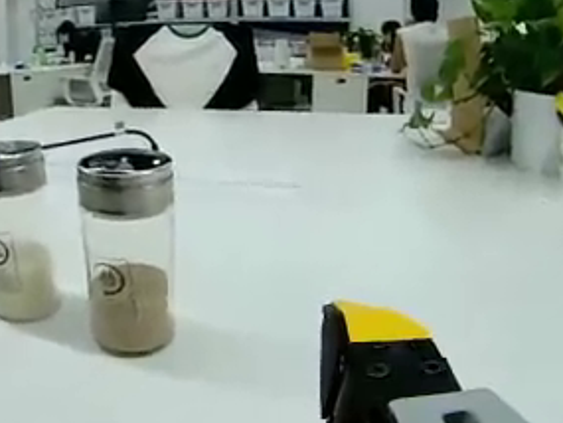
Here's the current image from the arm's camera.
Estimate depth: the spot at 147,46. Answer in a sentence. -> Measured from the camera, the spot at 147,46 is 1164 mm away.
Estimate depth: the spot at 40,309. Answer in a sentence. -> Measured from the camera, the spot at 40,309 is 250 mm away.
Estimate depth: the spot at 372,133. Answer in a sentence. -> Measured from the camera, the spot at 372,133 is 898 mm away.
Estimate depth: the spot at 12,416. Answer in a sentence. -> Measured from the camera, the spot at 12,416 is 173 mm away.
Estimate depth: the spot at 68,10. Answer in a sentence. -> Measured from the camera, the spot at 68,10 is 4403 mm away.
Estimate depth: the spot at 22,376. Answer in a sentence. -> Measured from the camera, the spot at 22,376 is 200 mm away.
